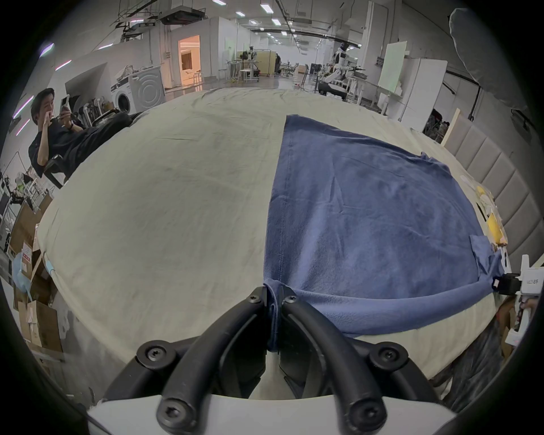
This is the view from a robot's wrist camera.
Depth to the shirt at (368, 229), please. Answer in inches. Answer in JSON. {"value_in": 7.1}
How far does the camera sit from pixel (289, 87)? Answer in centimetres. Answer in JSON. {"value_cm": 356.2}
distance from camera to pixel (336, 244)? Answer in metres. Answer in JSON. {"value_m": 0.164}
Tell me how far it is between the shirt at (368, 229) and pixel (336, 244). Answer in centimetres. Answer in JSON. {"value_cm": 5.6}
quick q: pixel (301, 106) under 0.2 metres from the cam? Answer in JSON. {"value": false}
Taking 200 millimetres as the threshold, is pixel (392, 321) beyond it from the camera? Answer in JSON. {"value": false}
